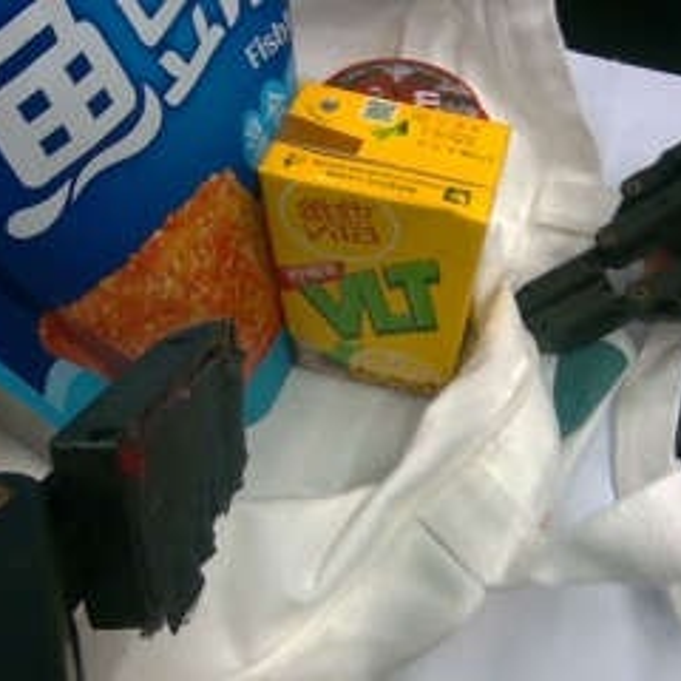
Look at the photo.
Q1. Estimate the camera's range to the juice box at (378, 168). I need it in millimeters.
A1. Roughly 164 mm from the viewpoint.

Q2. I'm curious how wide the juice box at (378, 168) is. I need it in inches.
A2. Close to 2.4 in.

